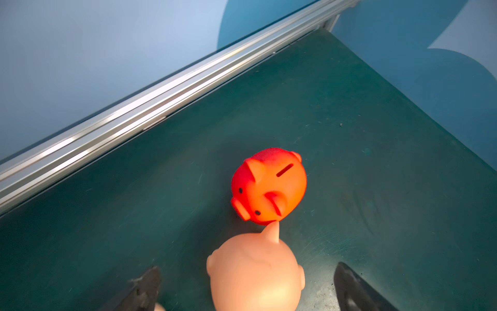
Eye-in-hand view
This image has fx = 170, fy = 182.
How about the red piggy bank, does it exceed 3 inches across? Return a boolean.
true
Tell me the distance from the viewpoint to the red piggy bank. Report lengths in inches. Leave out the unit.
8.7
